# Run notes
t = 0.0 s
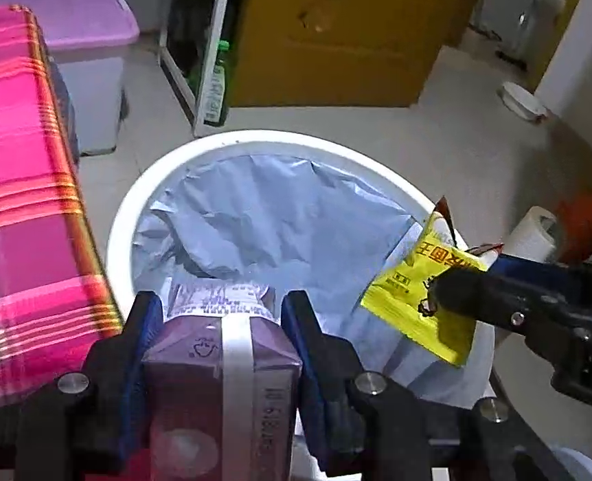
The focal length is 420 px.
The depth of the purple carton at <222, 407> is 9.2 centimetres.
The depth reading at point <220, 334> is 10.0 centimetres.
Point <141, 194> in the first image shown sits 22.8 centimetres from the camera.
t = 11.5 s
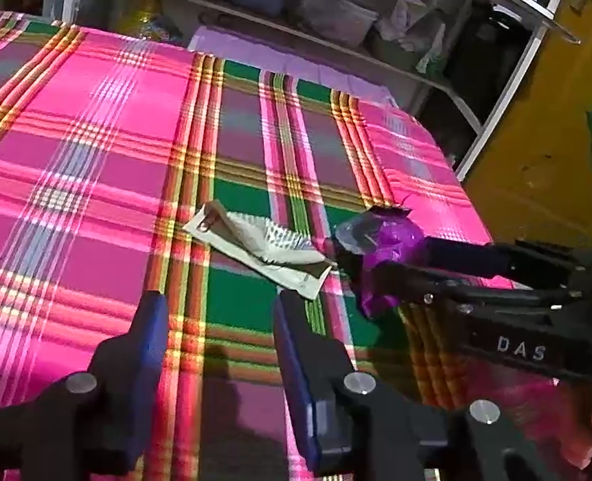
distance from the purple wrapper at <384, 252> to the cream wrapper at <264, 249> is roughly 6.5 centimetres
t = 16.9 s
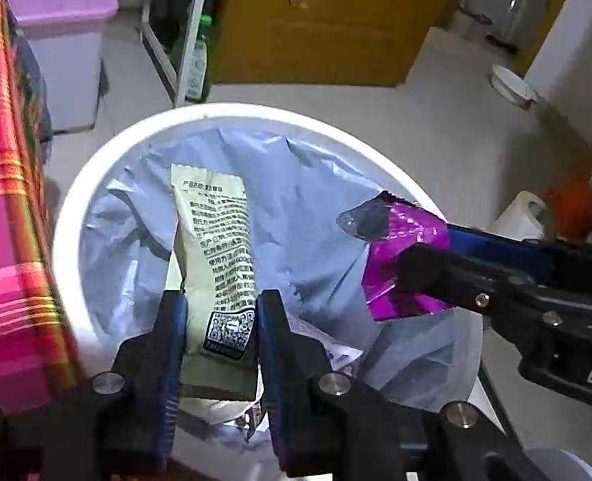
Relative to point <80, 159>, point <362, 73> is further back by 56.2 centimetres.
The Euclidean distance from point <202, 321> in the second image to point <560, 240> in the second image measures 157.7 centimetres.
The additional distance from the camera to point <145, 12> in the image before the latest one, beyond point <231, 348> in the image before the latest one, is 81.8 centimetres.
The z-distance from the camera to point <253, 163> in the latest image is 29.9 centimetres.
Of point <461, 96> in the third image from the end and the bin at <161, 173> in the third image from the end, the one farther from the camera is point <461, 96> in the third image from the end.
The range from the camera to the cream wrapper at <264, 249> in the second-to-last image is 22.2 centimetres.
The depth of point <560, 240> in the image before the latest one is 136.9 centimetres.
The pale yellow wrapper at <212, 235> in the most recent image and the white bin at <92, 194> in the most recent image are 9.8 centimetres apart.
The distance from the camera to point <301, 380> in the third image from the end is 9.4 centimetres.
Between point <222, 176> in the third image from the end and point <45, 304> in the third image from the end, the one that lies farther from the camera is point <222, 176> in the third image from the end.
